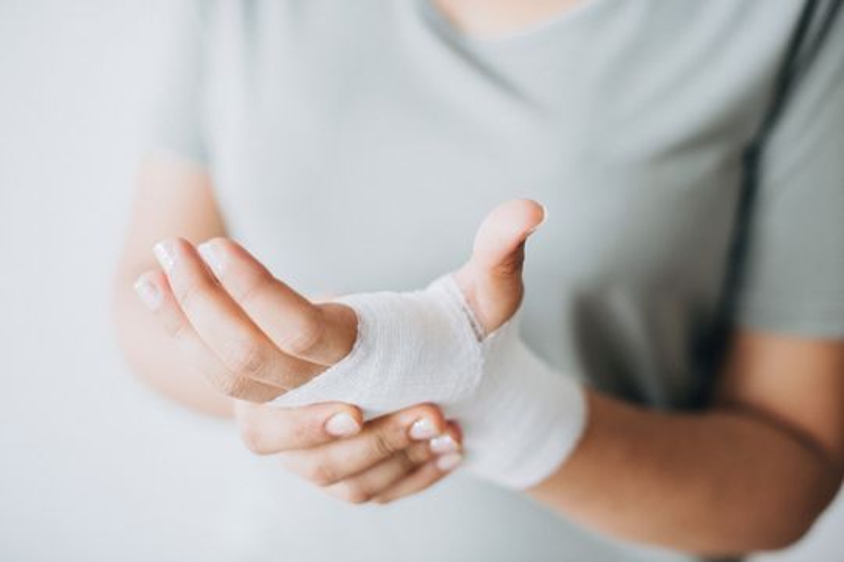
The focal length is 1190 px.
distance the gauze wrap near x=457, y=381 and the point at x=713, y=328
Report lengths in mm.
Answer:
277
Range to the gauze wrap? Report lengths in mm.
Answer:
537
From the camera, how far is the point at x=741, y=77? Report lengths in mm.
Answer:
665
